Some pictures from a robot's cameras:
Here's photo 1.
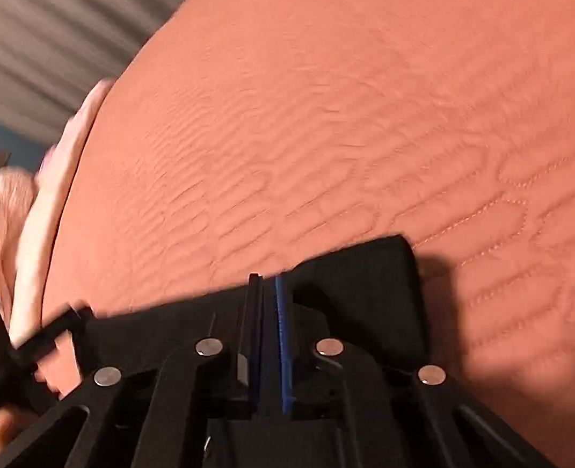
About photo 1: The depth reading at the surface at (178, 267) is 319 mm.
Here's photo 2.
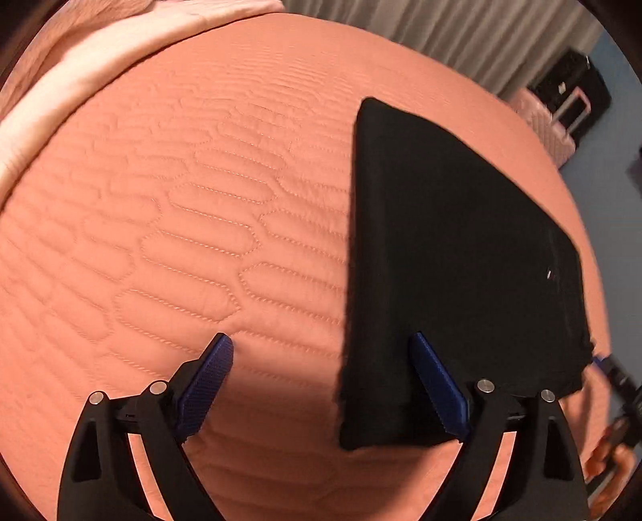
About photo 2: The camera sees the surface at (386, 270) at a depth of 113 mm.
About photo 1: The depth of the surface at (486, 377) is 130 mm.
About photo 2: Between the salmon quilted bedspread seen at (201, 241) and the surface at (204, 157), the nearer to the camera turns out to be the salmon quilted bedspread seen at (201, 241).
